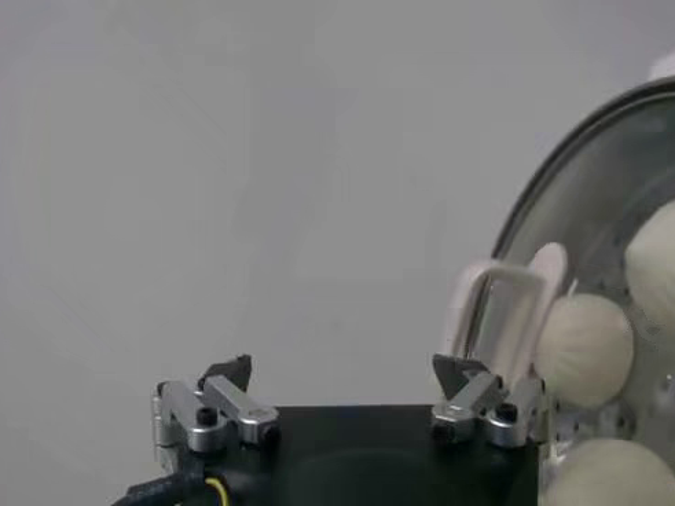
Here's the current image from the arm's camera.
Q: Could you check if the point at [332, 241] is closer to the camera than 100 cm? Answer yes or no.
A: yes
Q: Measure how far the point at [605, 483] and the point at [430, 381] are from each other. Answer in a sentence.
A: I get 32.4 cm.
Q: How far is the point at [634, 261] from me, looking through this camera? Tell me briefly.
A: Maybe 23.3 cm.
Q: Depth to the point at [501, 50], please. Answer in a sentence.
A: I'd say 54.3 cm.
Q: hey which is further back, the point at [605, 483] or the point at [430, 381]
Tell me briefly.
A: the point at [430, 381]
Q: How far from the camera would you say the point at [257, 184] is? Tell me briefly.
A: Somewhere near 54.4 cm.
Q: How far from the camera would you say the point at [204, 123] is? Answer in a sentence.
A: That's 53.9 cm.
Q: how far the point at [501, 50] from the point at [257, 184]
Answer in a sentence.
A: It's about 33.1 cm.
